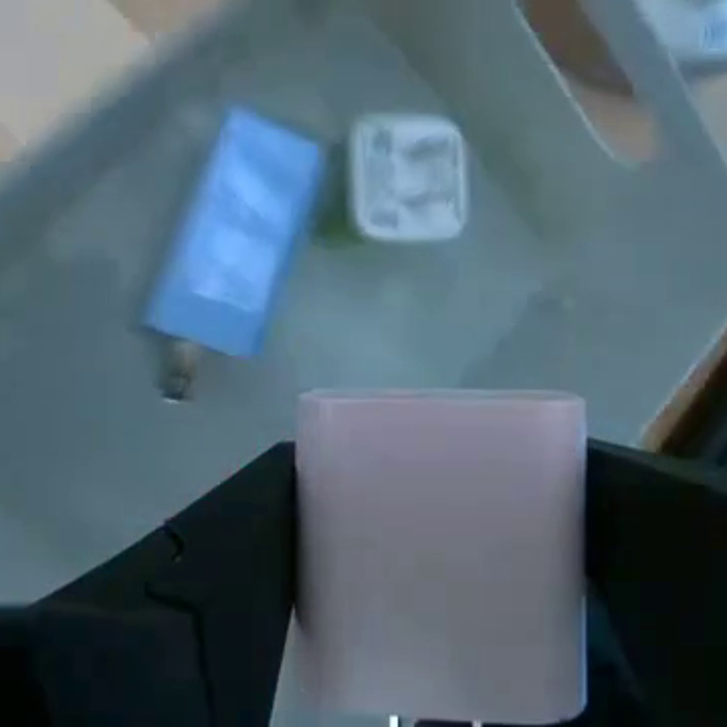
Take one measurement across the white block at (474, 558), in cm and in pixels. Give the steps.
Actual size ≈ 3.7 cm
Opposite edges: (297, 558), (584, 558)
Apparent size = 584 − 297 = 287 px
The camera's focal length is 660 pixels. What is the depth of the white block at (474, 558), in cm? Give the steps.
Depth = focal length × actual size / apparent size = 660 × 3.7 / 287 = 8.5 cm
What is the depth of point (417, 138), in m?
0.168
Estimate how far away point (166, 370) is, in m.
0.194
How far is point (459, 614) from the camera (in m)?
0.082
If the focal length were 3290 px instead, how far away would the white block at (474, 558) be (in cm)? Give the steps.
Depth = focal length × actual size / apparent size = 3290 × 3.7 / 287 = 42.4 cm
